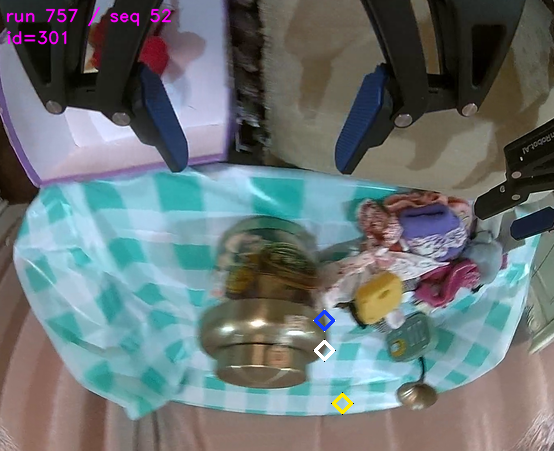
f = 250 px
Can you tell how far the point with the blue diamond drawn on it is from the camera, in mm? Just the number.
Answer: 227
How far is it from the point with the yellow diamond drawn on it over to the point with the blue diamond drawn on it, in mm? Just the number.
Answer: 522
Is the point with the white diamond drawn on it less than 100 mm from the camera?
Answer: no
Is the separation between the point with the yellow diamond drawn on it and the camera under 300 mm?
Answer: no
